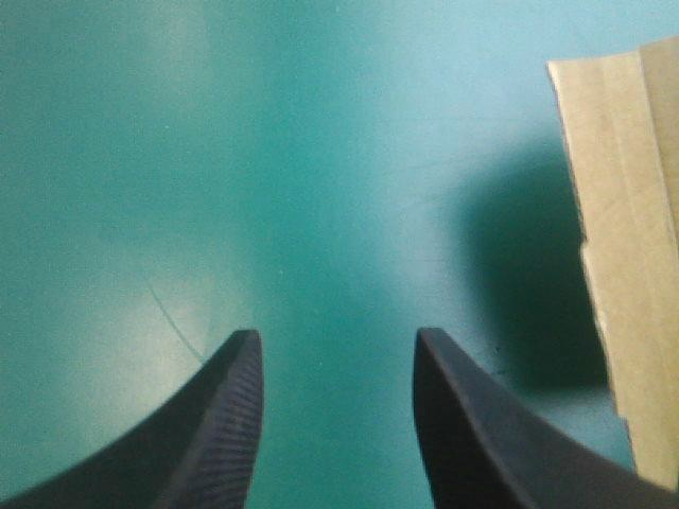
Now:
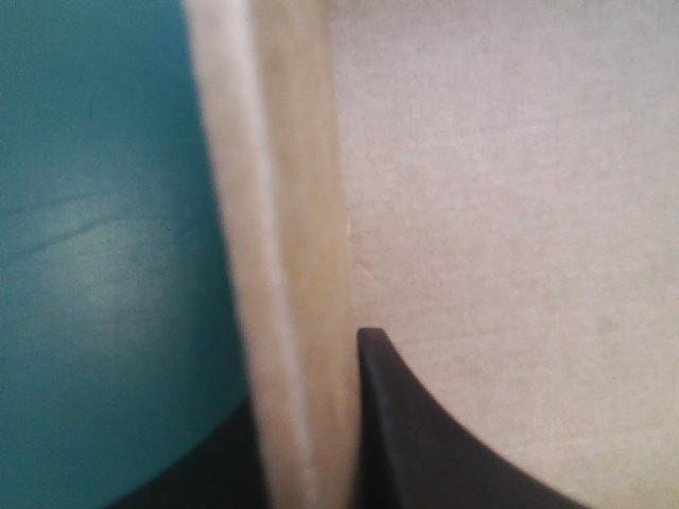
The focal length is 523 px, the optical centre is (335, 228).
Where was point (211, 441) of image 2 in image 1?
on the gripper
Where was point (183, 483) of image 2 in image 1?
on the gripper
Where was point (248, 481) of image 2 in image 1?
on the gripper
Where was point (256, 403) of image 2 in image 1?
on the gripper
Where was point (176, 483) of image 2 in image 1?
on the gripper
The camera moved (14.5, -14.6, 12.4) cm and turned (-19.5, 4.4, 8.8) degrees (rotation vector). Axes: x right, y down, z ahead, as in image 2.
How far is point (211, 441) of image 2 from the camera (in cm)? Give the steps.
Match in image 1: it moves with the camera, so can't triangulate
Estimated depth ~ 7.4 cm
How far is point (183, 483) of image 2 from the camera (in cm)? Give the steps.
Match in image 1: it moves with the camera, so can't triangulate
Estimated depth ~ 6.3 cm
